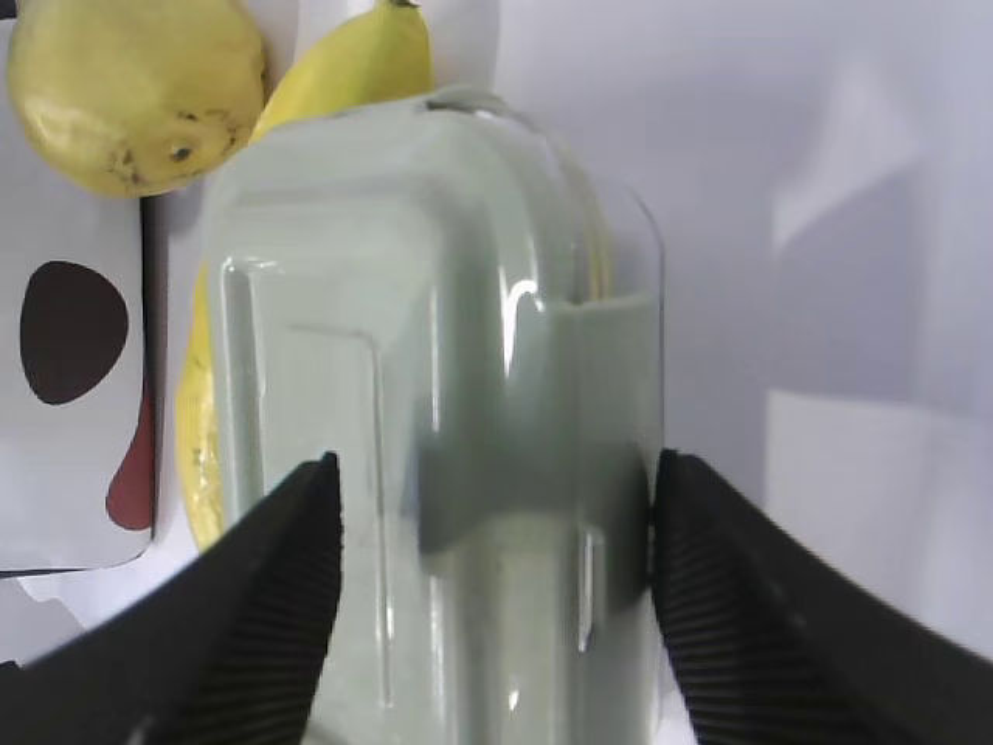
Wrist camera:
- If the camera pans steadily, which direction, left or right, makes the pear @ x=132, y=79 drop out of view soonest?
- Right
- Someone behind the camera is looking at the pear @ x=132, y=79. Which way should they turn their head to see the banana @ x=356, y=64, right or left?
- Right
